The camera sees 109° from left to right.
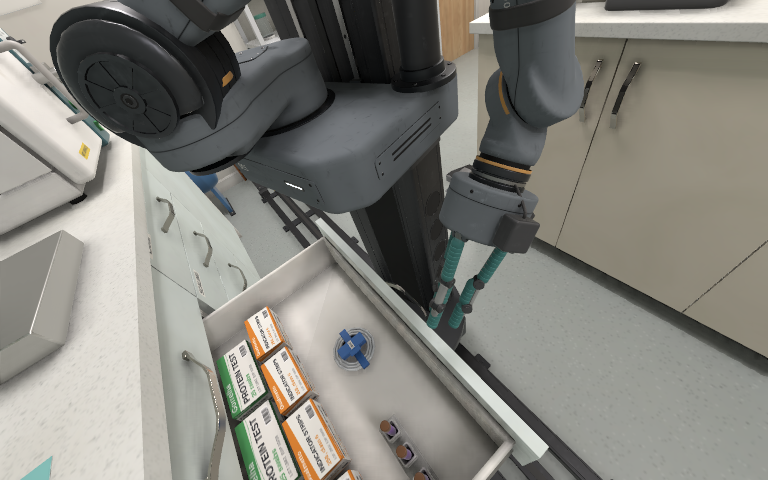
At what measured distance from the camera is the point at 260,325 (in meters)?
0.62

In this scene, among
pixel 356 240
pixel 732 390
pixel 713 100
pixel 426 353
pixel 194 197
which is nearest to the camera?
pixel 426 353

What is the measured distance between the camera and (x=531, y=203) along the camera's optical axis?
0.29 meters

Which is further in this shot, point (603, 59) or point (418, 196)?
point (603, 59)

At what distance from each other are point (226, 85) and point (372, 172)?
0.524ft

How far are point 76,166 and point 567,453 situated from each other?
146.7 centimetres

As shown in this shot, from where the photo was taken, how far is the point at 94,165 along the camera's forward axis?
679 millimetres

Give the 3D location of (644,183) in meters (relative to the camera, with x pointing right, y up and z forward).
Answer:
(0.735, 0.159, 0.781)

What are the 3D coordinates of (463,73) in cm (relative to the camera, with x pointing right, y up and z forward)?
(83.1, 174.0, 289.2)

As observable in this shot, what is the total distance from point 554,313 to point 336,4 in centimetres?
121.5

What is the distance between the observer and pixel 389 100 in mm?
360

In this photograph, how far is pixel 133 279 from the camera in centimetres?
41.3

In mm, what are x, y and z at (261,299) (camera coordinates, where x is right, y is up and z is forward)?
(-299, -145, 676)

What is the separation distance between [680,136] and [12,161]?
57.84 inches

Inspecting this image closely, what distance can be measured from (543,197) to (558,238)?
20.3cm

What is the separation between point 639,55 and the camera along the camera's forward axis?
0.64m

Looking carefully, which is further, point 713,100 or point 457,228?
point 713,100

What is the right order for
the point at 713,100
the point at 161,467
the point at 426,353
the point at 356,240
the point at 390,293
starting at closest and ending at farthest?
the point at 161,467 < the point at 426,353 < the point at 390,293 < the point at 713,100 < the point at 356,240

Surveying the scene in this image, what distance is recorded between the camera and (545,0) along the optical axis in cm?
20.6

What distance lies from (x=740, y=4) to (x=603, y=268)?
78.1cm

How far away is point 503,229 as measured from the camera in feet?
0.93

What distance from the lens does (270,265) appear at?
5.480ft

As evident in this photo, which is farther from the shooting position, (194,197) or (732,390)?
(194,197)
